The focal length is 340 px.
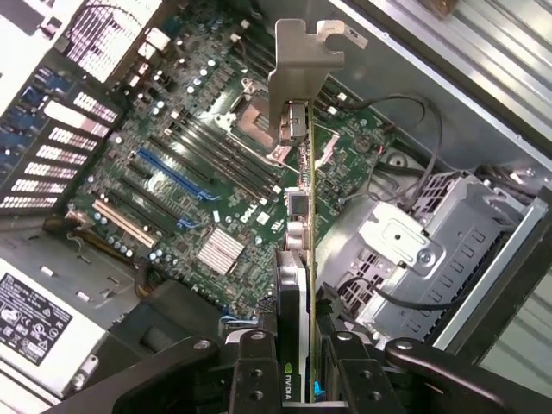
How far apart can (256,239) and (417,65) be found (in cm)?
24.9

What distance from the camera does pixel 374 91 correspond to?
37.3 centimetres

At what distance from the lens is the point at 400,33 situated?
0.268 meters

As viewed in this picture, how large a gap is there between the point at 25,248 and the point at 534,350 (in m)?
0.607

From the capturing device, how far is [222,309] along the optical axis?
0.417 metres

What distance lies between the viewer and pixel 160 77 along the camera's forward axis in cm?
40.6

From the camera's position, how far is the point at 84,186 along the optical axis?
41.2cm

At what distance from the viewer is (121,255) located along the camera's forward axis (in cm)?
40.8

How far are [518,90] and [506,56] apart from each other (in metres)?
0.049

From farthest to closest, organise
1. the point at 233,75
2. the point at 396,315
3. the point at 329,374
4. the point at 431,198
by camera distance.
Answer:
the point at 233,75, the point at 431,198, the point at 396,315, the point at 329,374

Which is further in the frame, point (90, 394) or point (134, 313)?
point (134, 313)

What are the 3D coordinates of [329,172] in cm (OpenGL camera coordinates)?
(6.7, 4.8, -41.9)

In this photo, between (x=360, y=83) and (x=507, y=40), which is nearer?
(x=360, y=83)

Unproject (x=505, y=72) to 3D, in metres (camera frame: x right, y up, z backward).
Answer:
(0.307, 0.184, -0.446)

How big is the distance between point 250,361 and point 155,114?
37.8cm

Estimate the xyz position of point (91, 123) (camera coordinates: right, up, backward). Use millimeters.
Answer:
(-198, 94, -363)

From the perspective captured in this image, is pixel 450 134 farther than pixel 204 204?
No

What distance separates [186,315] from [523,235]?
12.15 inches

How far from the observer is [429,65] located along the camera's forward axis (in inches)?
10.73

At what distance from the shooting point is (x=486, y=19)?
44.5 cm

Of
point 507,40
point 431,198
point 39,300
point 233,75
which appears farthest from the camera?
point 507,40

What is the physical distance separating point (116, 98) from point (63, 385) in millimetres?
295

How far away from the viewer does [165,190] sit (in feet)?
1.356
